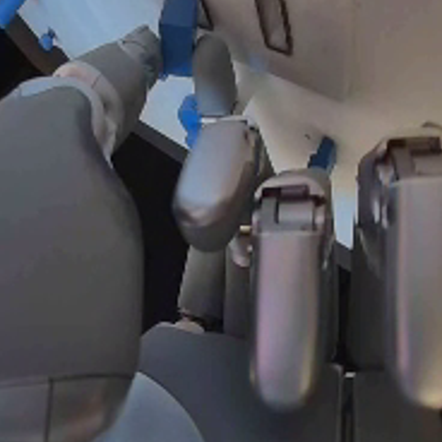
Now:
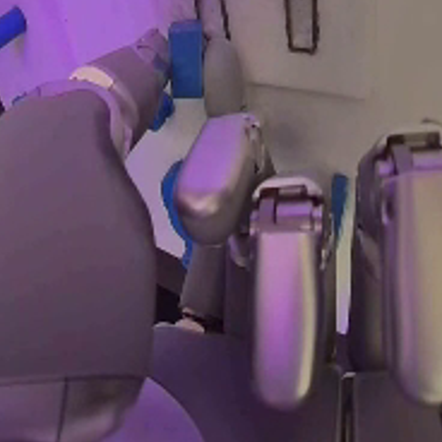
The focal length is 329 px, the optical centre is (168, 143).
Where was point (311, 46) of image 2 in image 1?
[286, 48]
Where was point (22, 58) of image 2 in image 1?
[41, 7]
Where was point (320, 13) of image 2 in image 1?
[294, 25]
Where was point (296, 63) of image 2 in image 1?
[274, 60]
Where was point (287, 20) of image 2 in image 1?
[262, 24]
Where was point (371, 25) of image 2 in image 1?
[347, 45]
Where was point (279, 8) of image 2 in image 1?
[254, 13]
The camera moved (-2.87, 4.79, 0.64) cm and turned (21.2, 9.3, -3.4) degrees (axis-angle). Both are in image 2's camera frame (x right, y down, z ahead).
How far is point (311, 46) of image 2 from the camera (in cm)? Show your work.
In image 1: (286, 48)
Lens distortion: too large to triangulate
Depth ~ 11.4 cm
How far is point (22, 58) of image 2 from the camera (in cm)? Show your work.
In image 1: (41, 7)
Lens distortion: too large to triangulate
Depth ~ 24.3 cm
